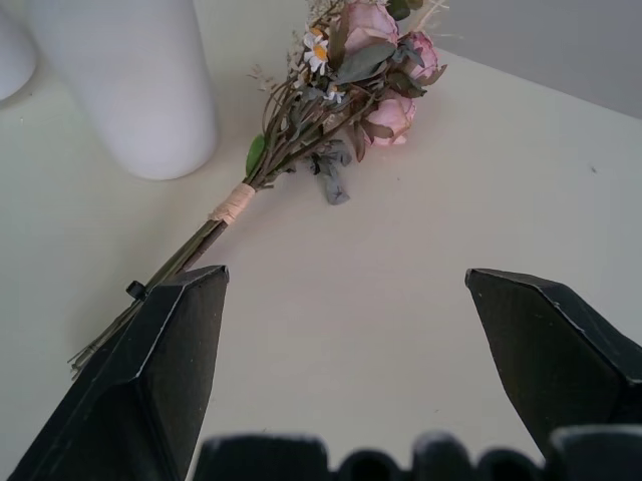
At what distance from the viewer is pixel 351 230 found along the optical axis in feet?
0.911

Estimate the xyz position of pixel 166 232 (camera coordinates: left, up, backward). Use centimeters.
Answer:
(9.8, 0.4, -25.9)

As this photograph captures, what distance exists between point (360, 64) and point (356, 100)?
0.028m

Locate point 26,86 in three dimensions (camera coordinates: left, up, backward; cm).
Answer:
(22.6, 12.0, -30.5)

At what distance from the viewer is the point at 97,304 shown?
0.768 feet

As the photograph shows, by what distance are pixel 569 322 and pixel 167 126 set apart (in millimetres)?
234

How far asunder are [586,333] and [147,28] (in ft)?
0.700

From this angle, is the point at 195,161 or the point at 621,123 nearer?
the point at 195,161

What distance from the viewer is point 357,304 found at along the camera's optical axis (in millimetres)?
252

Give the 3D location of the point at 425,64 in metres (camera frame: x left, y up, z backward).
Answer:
(-0.076, 0.121, -0.271)

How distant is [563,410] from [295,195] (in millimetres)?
232

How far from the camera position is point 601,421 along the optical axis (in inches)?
2.42

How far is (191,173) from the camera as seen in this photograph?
28.2 cm

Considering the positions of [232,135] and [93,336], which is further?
[232,135]

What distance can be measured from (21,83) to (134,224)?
161 millimetres

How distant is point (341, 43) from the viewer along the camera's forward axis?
0.805 feet

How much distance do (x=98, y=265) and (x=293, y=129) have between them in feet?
0.491

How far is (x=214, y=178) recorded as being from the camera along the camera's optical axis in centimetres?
28.2

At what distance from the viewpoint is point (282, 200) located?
0.281m

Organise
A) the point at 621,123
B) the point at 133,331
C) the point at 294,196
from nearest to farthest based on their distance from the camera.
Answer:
1. the point at 133,331
2. the point at 294,196
3. the point at 621,123

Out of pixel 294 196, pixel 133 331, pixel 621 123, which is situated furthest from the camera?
pixel 621 123

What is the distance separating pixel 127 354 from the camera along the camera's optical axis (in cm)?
6.1
